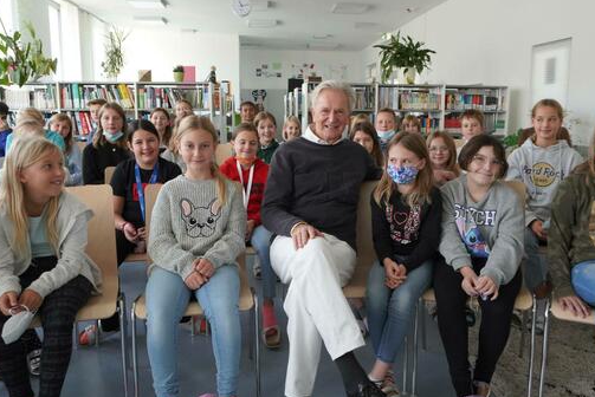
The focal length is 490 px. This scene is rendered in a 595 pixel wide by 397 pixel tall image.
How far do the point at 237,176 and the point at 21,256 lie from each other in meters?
1.22

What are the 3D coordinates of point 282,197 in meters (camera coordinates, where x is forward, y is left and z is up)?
(2.13, 0.07, 0.00)

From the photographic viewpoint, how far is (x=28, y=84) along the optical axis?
252 inches

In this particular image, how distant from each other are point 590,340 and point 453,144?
1.27 m

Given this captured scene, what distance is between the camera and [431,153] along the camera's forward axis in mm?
2811

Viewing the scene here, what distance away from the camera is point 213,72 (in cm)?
705

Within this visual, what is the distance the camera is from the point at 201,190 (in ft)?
6.82

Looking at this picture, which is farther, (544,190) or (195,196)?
(544,190)

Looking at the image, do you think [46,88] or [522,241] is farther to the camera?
[46,88]

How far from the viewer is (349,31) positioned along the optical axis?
39.9ft

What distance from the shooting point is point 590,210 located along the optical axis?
194 cm

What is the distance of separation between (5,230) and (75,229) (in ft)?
0.73

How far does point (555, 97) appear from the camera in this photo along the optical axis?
5.48 m

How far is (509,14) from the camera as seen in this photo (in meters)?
6.40

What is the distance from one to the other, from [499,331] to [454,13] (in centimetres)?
762

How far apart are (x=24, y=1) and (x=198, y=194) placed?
25.6 ft

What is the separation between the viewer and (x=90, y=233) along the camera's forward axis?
7.05ft

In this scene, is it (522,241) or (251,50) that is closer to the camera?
(522,241)

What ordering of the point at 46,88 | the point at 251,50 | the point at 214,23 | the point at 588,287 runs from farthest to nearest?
the point at 251,50, the point at 214,23, the point at 46,88, the point at 588,287

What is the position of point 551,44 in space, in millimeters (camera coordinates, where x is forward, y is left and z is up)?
(5467, -2923, 1775)

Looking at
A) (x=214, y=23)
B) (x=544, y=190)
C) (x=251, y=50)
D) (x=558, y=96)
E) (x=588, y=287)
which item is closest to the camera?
(x=588, y=287)

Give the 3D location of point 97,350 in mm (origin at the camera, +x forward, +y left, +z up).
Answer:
(2499, 984, -750)

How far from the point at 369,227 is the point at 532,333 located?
0.80m
